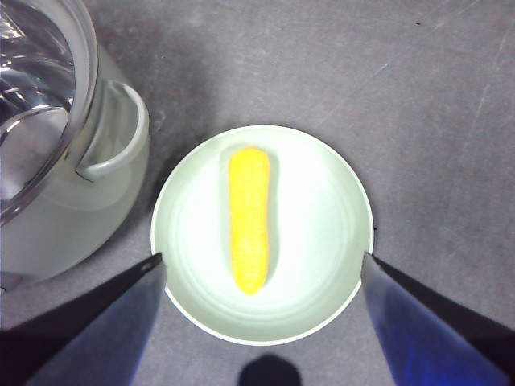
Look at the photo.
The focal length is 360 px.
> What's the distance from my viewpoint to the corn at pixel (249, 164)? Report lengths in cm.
~33.0cm
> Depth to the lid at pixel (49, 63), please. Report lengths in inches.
~13.6in
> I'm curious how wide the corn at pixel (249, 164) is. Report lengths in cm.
~3.1cm
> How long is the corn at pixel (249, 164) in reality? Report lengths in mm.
~132mm
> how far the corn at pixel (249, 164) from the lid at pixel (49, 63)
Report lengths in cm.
~21.5cm
